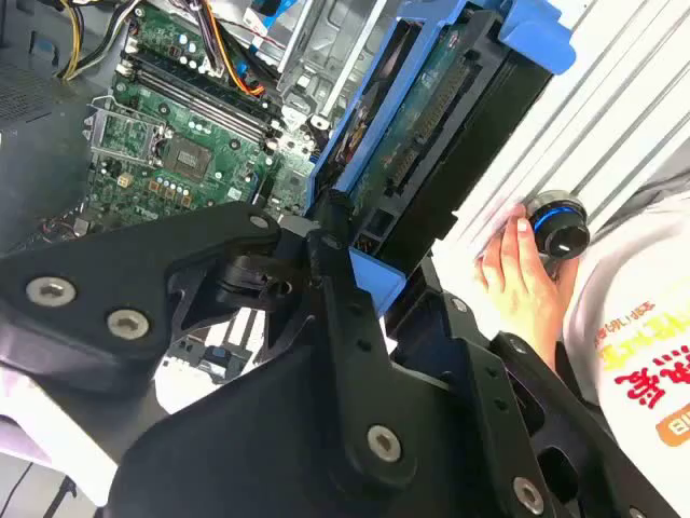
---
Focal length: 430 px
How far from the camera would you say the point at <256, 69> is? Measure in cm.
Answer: 34.4
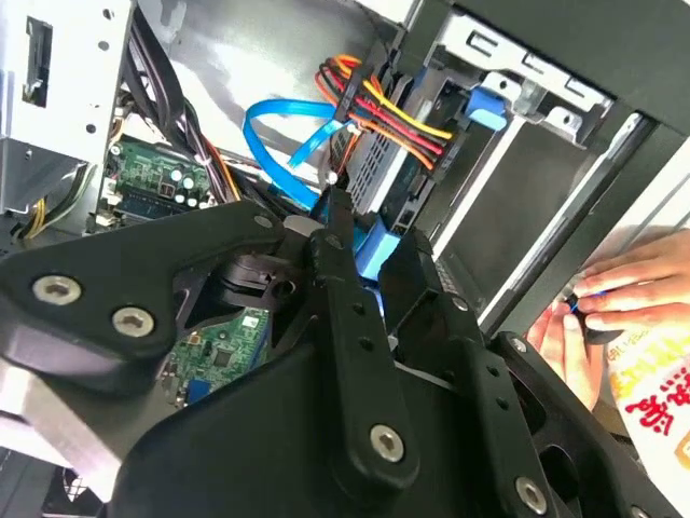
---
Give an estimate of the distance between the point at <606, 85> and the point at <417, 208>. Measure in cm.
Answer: 8.9
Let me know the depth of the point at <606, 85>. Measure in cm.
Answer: 16.4
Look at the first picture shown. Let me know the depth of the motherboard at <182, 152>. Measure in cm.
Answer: 44.2
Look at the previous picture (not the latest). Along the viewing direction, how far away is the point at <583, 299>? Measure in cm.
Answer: 61.2
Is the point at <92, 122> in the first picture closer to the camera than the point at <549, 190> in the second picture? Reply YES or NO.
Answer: NO
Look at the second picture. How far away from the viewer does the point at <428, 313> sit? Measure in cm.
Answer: 12.2
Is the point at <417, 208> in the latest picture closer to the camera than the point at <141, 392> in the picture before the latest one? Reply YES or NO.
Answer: NO
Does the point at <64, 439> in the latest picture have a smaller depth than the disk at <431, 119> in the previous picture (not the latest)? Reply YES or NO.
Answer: YES
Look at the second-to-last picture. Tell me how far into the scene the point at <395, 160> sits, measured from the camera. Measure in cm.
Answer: 12.0
